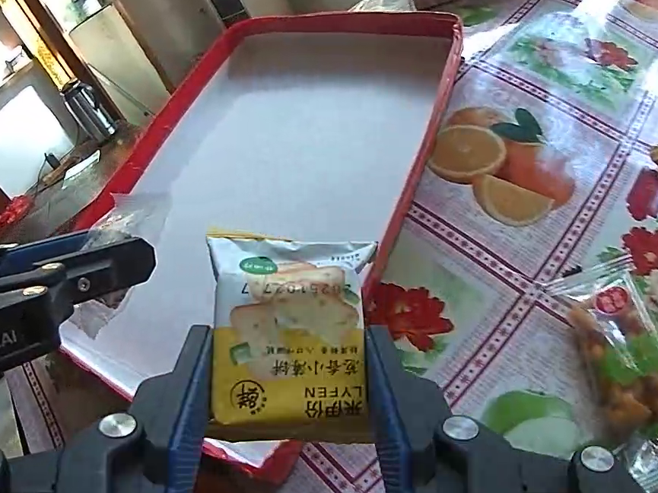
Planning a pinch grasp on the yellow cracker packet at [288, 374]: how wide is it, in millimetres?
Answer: about 38 mm
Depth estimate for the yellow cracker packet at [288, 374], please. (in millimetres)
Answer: about 111 mm
